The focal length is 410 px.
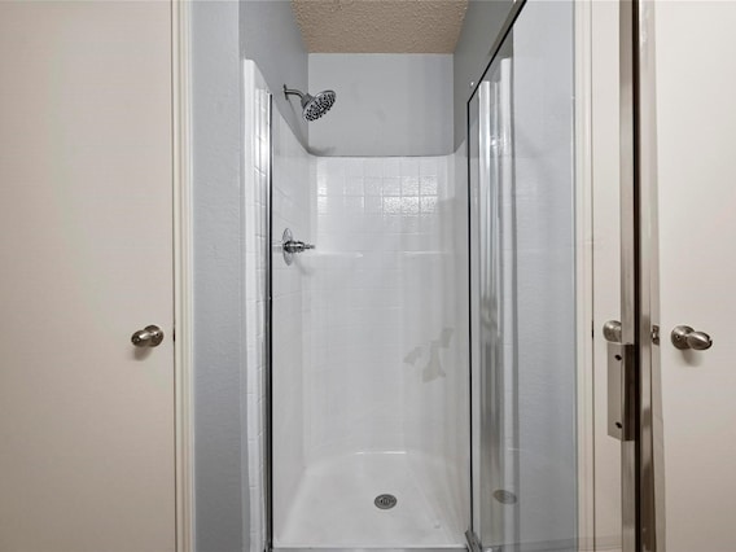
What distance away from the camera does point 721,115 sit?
28 centimetres

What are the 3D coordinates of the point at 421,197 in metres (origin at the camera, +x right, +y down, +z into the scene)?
(0.22, -0.31, 1.65)

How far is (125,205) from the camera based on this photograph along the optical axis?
1.04 metres

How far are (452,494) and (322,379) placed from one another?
717 millimetres

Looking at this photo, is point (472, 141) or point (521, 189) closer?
point (521, 189)

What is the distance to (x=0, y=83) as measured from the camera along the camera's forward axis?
1050 mm

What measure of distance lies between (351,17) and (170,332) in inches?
50.2

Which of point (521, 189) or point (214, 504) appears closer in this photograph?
point (521, 189)

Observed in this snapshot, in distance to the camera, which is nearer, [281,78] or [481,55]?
[481,55]

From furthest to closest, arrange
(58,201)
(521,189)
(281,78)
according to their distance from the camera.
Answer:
(281,78)
(58,201)
(521,189)

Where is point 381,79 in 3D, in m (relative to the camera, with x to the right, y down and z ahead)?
(0.06, -0.80, 1.69)

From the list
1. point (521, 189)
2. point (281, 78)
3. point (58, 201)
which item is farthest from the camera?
point (281, 78)

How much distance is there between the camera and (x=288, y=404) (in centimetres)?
152

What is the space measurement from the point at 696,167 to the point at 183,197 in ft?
3.39

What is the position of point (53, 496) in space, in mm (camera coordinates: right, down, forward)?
(-785, 553, 1067)

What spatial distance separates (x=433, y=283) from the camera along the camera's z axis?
5.30 ft

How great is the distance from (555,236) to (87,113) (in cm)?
111

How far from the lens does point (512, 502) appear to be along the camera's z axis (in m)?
0.84

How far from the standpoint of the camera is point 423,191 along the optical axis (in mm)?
1643

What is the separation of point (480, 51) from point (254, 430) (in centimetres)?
123

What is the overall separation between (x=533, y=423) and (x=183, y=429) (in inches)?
33.0

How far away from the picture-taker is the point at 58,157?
1044 millimetres

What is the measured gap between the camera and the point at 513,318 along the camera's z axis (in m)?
0.82
